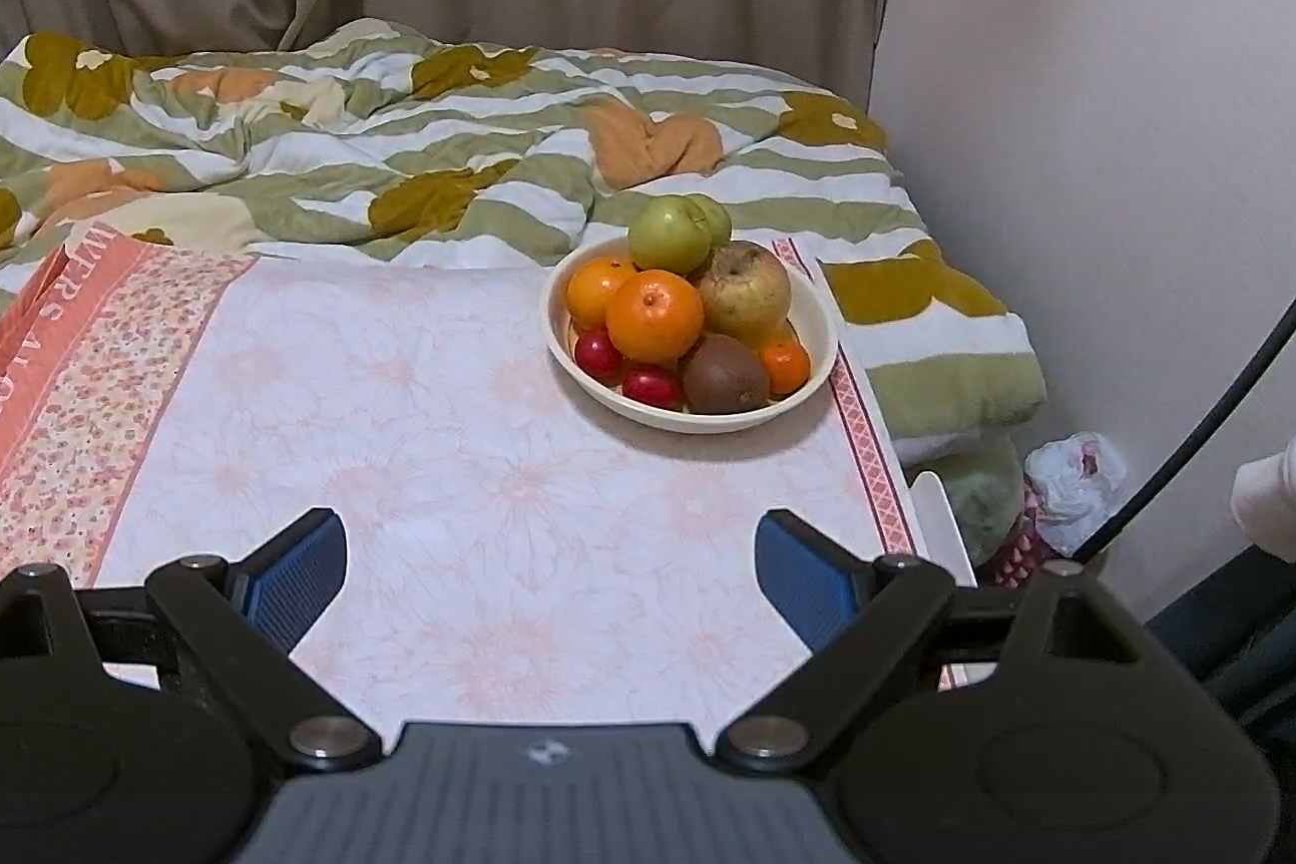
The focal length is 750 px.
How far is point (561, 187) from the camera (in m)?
0.975
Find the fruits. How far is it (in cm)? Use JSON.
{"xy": [677, 314], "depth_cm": 43.8}
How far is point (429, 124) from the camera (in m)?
1.160
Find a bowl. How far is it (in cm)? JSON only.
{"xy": [822, 329], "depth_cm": 49.3}
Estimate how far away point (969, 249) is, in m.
1.095
